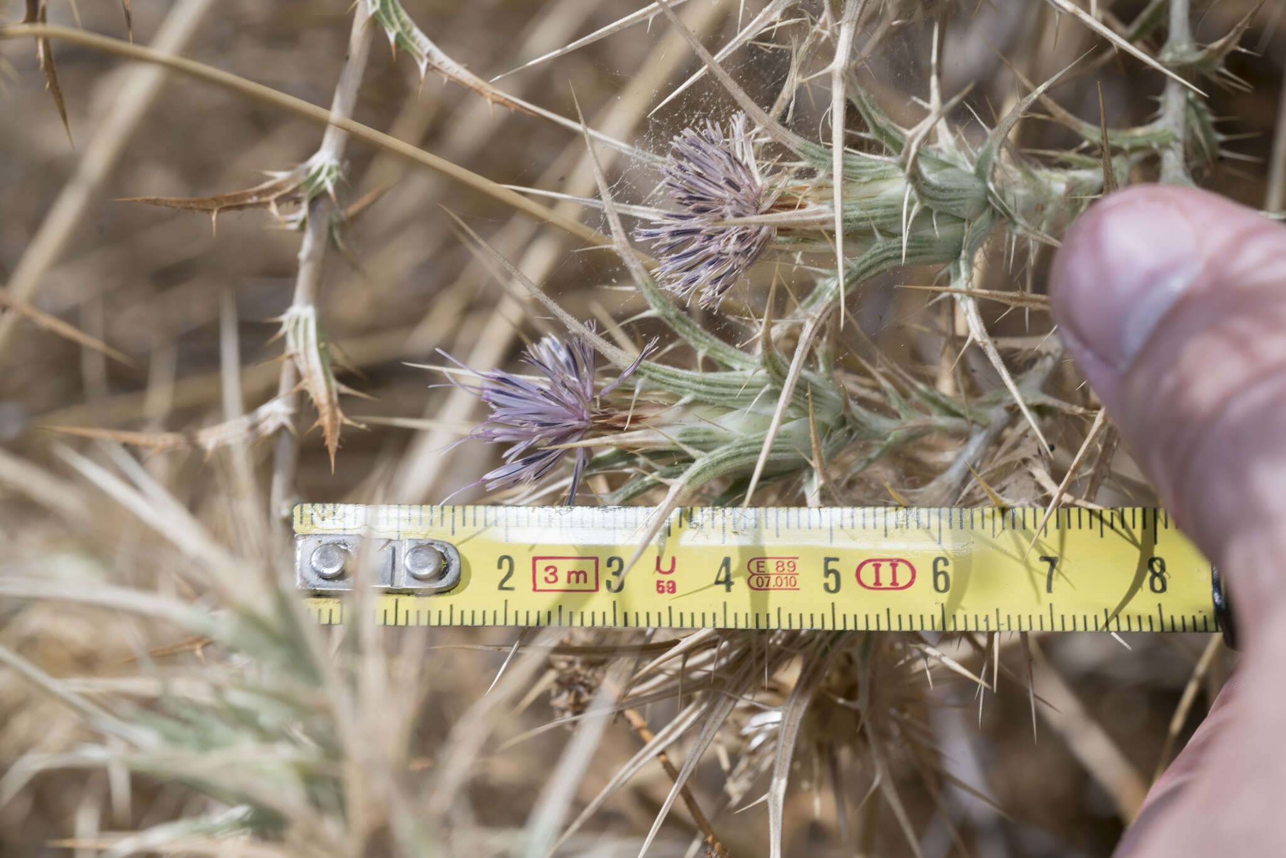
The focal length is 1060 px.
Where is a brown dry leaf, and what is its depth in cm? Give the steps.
Location: (198, 438)
Edges: (44, 427), (291, 422)
Size in pixels = sqrt((291 - 44)^2 + (427 - 422)^2) = 247 px
Real size: about 2.3 cm
Depth = focal length * real size / size in pixels = 1060 * 2.3 / 247 = 9.9 cm
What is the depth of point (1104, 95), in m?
0.131
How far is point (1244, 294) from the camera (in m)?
0.059
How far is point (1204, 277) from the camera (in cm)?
6.0
